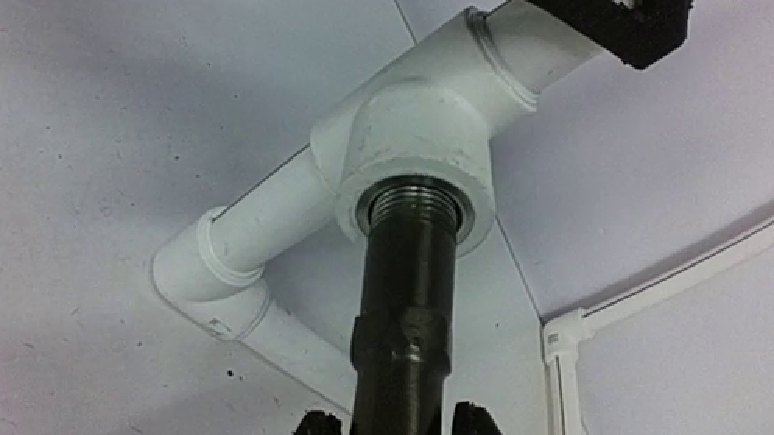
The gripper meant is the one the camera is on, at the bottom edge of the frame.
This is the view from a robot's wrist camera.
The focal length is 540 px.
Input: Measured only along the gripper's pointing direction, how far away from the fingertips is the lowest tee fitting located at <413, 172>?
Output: 0.043 meters
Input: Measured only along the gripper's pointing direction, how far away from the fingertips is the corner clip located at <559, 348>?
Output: 0.283 meters
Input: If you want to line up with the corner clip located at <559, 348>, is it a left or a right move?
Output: right
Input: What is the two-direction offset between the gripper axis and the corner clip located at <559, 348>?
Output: 0.156 meters right / 0.279 meters down
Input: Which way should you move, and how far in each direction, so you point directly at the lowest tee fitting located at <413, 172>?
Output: 0.002 meters right / 0.034 meters up
